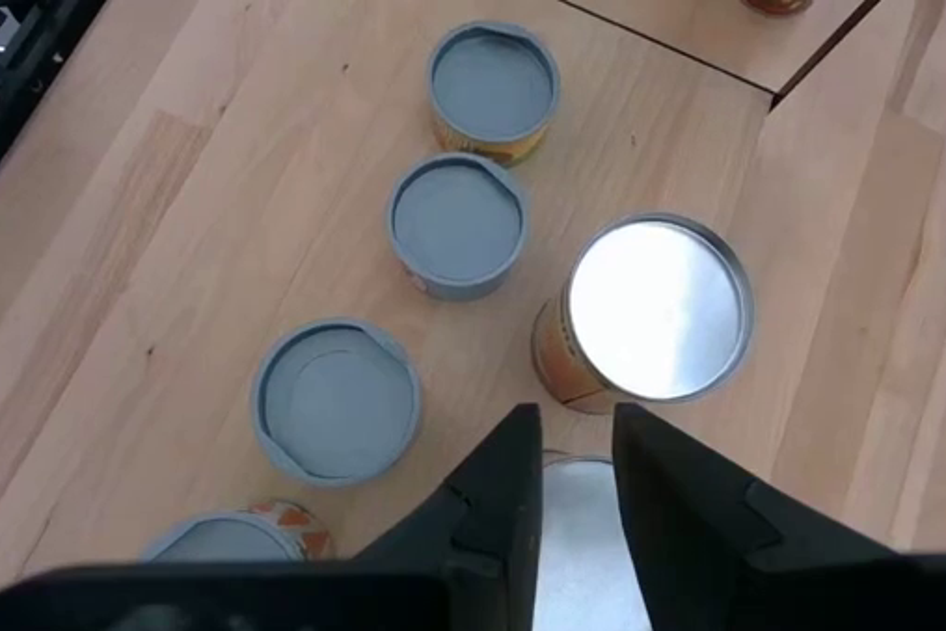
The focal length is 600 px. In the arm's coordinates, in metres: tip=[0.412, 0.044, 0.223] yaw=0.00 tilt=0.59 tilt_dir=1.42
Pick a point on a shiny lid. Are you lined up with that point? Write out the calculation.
Shiny lid: at (591, 626)
Going straight down, the gripper lands at: (509, 459)
Error right in the picture ≈ 0.018 m
Error up in the picture ≈ -0.055 m
Picture right, in the arm's axes = (cos(yaw), sin(yaw)) = (cos(0.00), sin(0.00)) = (1.000, 0.000)
Picture up, in the arm's axes = (-sin(yaw), cos(yaw)) = (0.000, 1.000)
Move = error right * picture right + error up * picture up = 0.018 * (1.000, 0.000) + (-0.055) * (0.000, 1.000) = (0.018, -0.055) m
Target = tip + move = (0.412, 0.044) + (0.018, -0.055) = (0.430, -0.011) m
Length of the move = sqrt(0.018^2 + (-0.055)^2) = 0.058 m
Lined up (within 0.02 m)? 0.058 >= 0.02, so no
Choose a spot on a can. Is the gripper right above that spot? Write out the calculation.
Can: at (641, 334)
Going straight down, the gripper lands at: (509, 459)
Error right in the picture ≈ 0.036 m
Error up in the picture ≈ 0.040 m
Picture right, in the arm's axes = (cos(yaw), sin(yaw)) = (cos(0.00), sin(0.00)) = (1.000, 0.000)
Picture up, in the arm's axes = (-sin(yaw), cos(yaw)) = (0.000, 1.000)
Move = error right * picture right + error up * picture up = 0.036 * (1.000, 0.000) + 0.040 * (0.000, 1.000) = (0.036, 0.040) m
Target = tip + move = (0.412, 0.044) + (0.036, 0.040) = (0.448, 0.084) m
Length of the move = sqrt(0.036^2 + 0.040^2) = 0.054 m
Lined up (within 0.02 m)? 0.054 >= 0.02, so no
